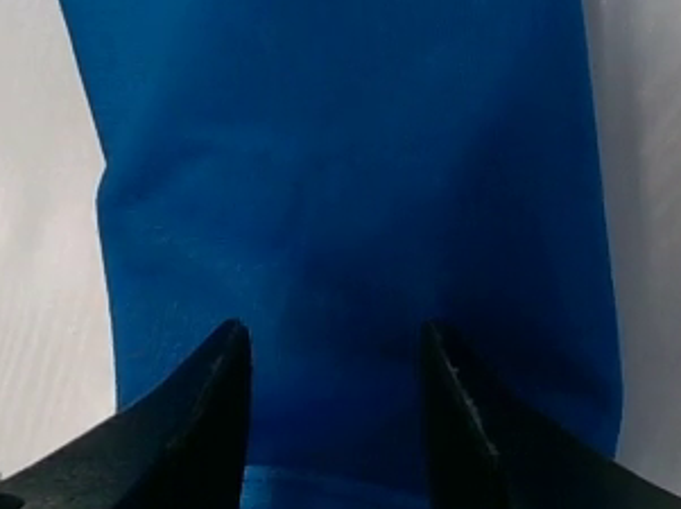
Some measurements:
Tell me the distance from the viewpoint to pixel (261, 93). Give it in inches.
Answer:
about 5.9 in
Looking at this photo, what's the depth of pixel (602, 73)? Give it in inches.
Answer:
about 5.1 in
Identify the one closer to the camera: pixel (532, 433) or pixel (170, 148).
Answer:
pixel (532, 433)
Estimate the distance from the camera to pixel (164, 494). Give it in inches.
Answer:
about 3.3 in
Along the viewing direction, how far away is pixel (356, 184)? Give it in inches.
Answer:
about 5.8 in
At what distance from the camera does pixel (634, 464) appear? Give it in inches.
Answer:
about 5.7 in
